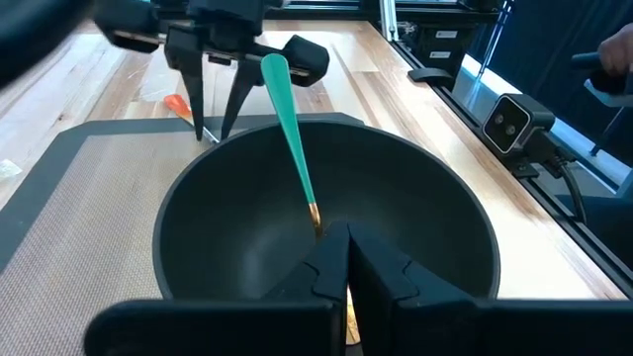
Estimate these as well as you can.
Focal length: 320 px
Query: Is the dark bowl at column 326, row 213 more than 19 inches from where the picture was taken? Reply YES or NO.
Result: NO
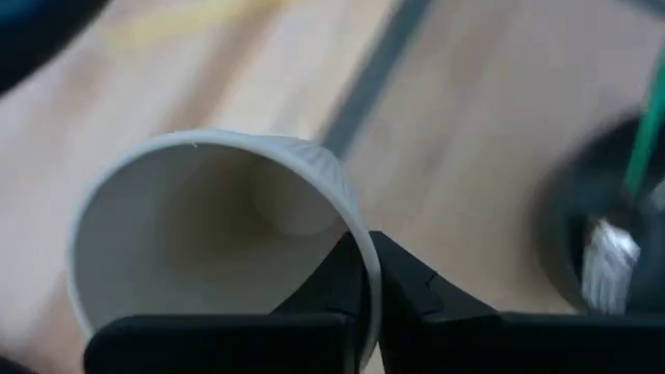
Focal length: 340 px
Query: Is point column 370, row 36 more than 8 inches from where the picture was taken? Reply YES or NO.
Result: YES
